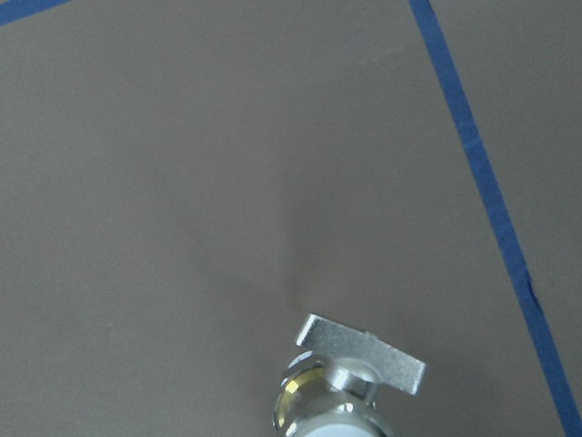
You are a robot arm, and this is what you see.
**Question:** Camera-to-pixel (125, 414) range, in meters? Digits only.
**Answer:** 0.209

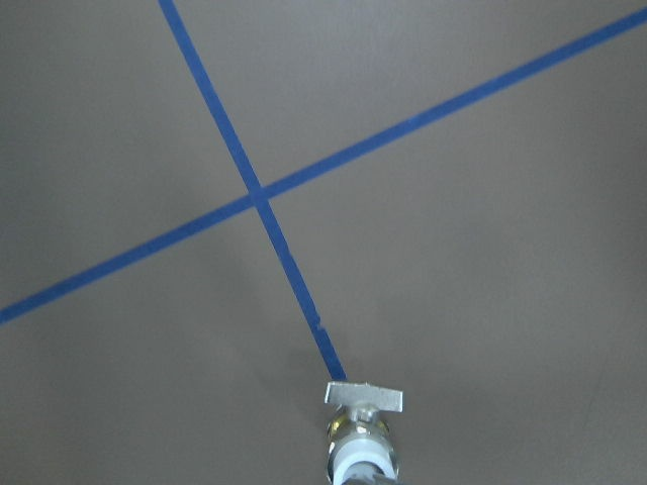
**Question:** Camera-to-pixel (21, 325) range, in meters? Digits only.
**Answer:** 0.338

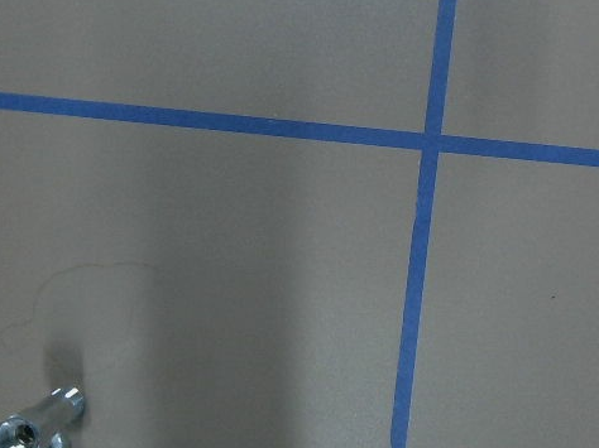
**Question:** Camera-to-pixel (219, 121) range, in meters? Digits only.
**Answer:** 0.353

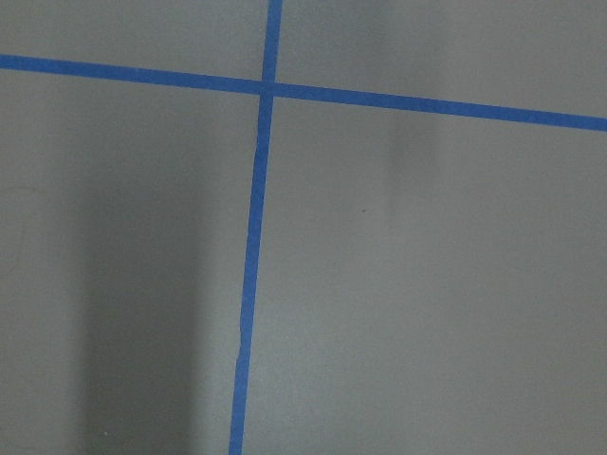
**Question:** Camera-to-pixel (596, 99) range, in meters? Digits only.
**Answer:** 0.343

